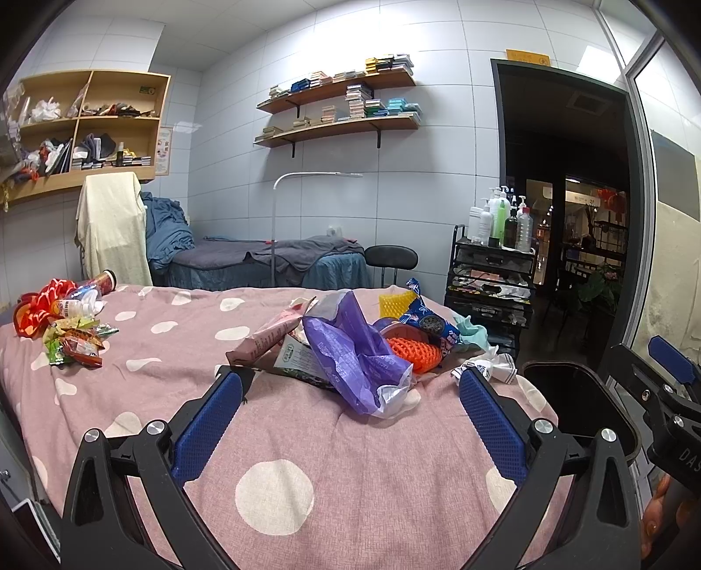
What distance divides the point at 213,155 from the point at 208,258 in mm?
1568

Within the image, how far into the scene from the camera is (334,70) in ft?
4.761

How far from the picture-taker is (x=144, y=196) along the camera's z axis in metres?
1.947

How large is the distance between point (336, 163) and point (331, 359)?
1664mm

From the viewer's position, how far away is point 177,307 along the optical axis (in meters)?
0.622

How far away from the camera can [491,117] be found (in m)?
1.121

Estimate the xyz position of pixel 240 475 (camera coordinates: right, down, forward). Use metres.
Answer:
(-0.091, 0.147, 0.170)

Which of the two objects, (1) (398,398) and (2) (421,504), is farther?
(1) (398,398)

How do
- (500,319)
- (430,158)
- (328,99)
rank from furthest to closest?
(328,99) > (430,158) > (500,319)

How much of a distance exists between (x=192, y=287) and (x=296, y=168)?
111.1cm

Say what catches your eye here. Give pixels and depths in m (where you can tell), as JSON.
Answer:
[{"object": "orange mesh", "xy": [416, 351]}, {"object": "blue cookie packet", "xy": [432, 325], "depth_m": 0.343}, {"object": "bottle", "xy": [67, 308]}, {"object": "white crumpled wrapper", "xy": [491, 366], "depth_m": 0.277}, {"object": "pink wrapper", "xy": [267, 338], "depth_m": 0.295}, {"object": "pink spotted bed", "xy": [281, 439], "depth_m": 0.216}]

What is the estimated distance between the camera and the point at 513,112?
2.539 meters

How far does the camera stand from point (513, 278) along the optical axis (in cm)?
88.1

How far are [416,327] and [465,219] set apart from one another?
4.084ft

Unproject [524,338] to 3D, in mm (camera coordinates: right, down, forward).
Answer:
(1651, 420, 2167)

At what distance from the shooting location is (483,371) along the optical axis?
0.268 m

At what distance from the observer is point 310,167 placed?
1.750 m

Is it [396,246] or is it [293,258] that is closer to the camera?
[293,258]
